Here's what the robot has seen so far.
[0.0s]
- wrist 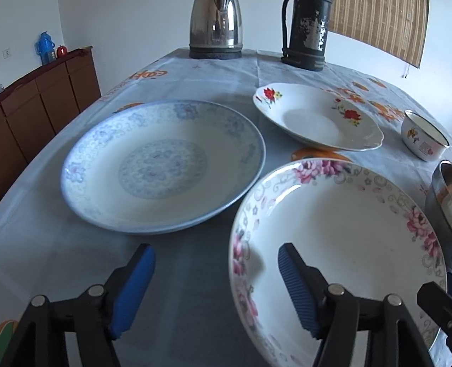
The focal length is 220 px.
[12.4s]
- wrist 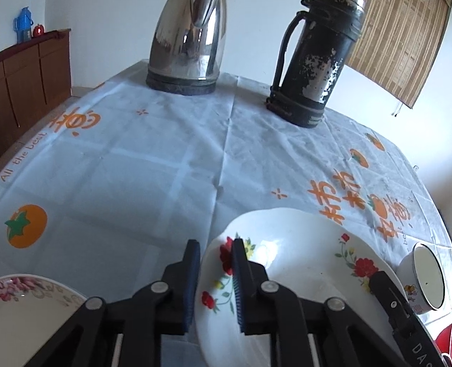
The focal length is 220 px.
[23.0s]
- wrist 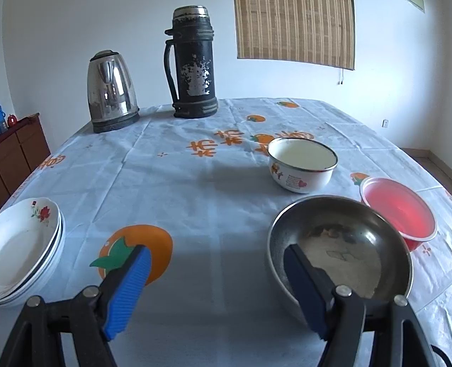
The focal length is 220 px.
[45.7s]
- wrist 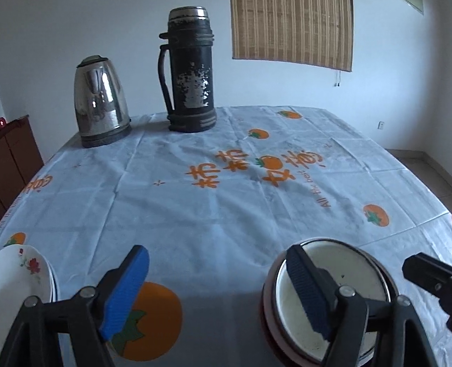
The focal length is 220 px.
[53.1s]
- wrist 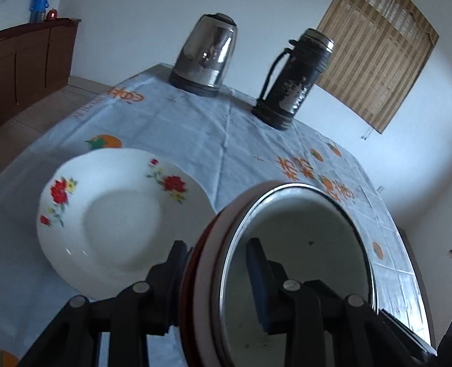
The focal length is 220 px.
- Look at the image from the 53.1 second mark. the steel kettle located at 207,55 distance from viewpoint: 521 millimeters
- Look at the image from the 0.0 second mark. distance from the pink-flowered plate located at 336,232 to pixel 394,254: 61 millimeters
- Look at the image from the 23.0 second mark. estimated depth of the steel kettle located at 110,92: 528 millimeters
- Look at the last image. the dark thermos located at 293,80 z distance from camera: 545 millimeters
